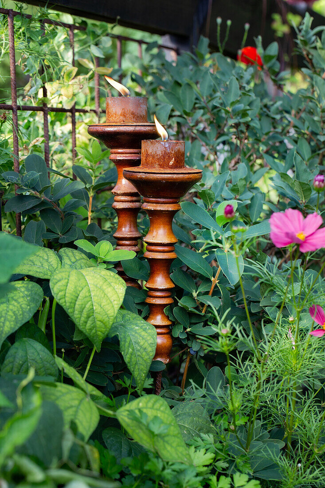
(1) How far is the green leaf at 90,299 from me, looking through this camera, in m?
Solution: 0.902 meters.
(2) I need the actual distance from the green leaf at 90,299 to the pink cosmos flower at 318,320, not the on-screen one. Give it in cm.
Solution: 38.7 centimeters.
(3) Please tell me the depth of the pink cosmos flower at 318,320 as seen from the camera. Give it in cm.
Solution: 97.8 centimeters.
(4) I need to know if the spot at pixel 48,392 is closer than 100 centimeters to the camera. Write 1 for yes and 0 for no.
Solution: 1
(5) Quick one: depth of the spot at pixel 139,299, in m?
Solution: 1.126 meters.
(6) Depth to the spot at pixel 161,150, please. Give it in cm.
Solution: 101.8 centimeters.
